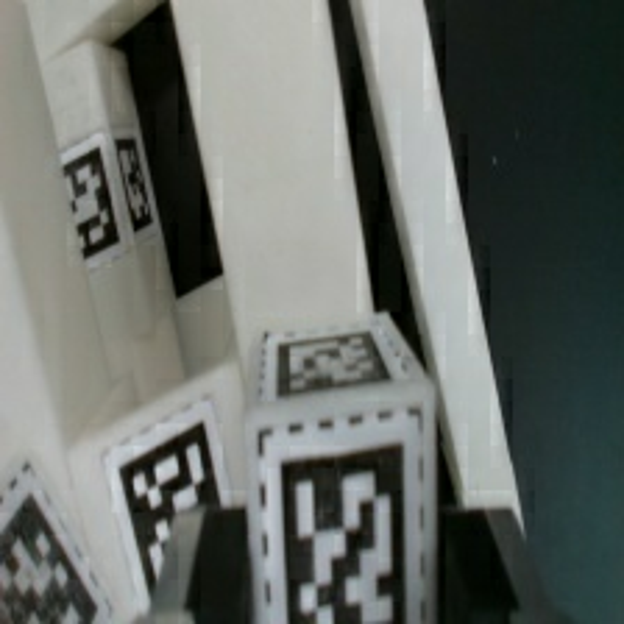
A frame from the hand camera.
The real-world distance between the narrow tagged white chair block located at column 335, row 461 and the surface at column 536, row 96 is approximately 174 millimetres.
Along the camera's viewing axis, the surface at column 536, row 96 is 199 millimetres out.
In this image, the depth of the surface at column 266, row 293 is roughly 105 millimetres.
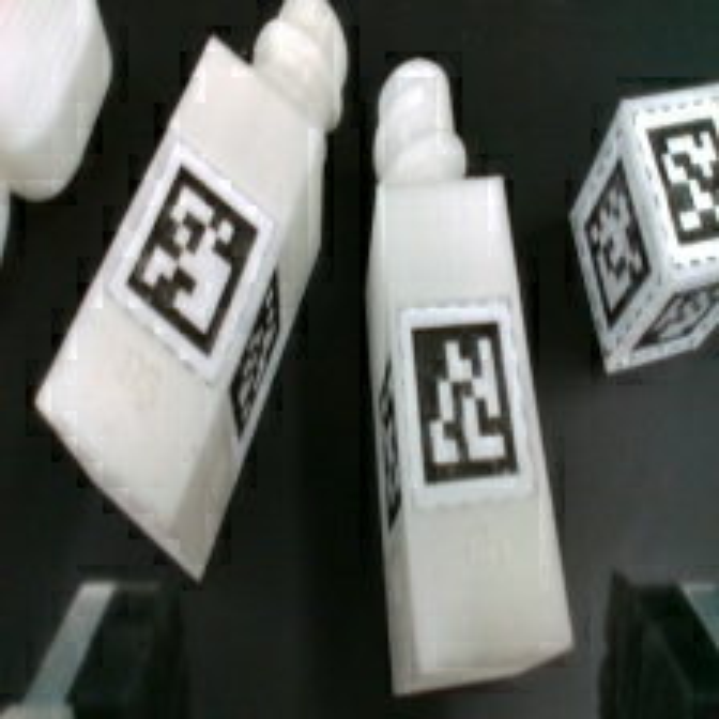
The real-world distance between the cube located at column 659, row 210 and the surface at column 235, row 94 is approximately 102 millimetres.
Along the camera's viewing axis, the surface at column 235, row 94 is 118 millimetres out.
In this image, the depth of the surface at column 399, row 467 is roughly 102 millimetres.
